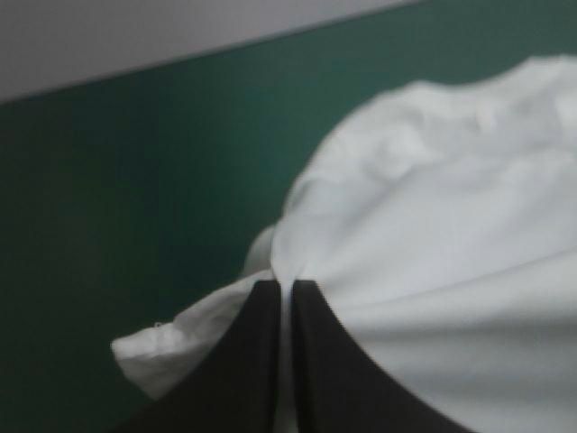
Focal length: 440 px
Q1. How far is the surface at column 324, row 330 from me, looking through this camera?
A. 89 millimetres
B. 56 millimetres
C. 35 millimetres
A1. A

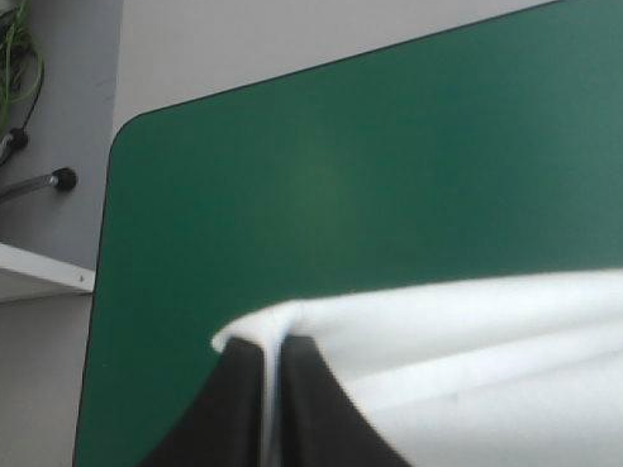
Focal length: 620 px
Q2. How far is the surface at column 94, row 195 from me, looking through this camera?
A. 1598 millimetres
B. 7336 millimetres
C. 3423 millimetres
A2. A

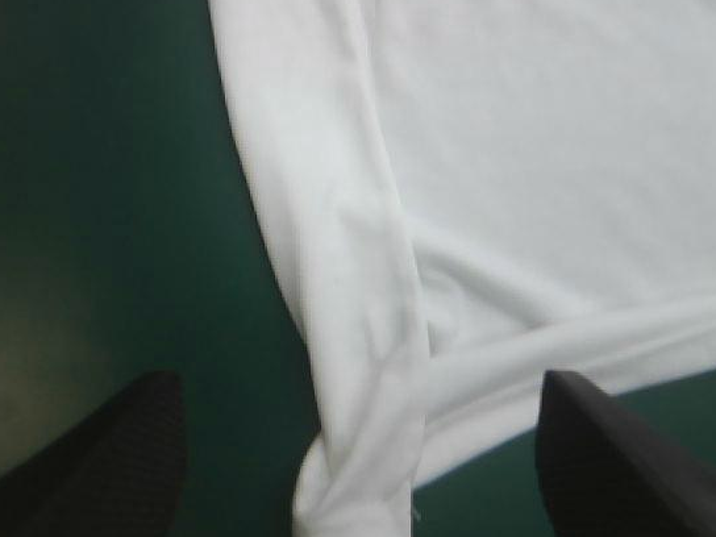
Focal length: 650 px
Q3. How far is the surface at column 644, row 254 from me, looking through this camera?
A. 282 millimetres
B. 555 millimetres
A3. A

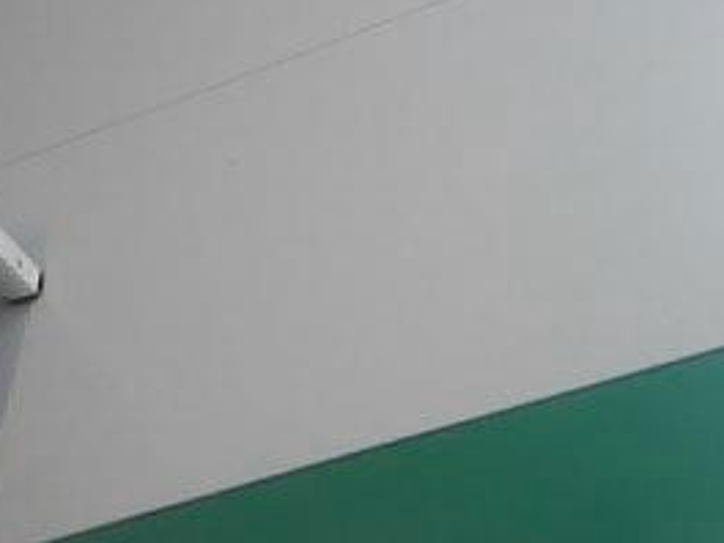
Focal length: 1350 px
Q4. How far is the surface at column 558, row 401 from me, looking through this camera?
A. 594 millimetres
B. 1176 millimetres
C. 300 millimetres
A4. A

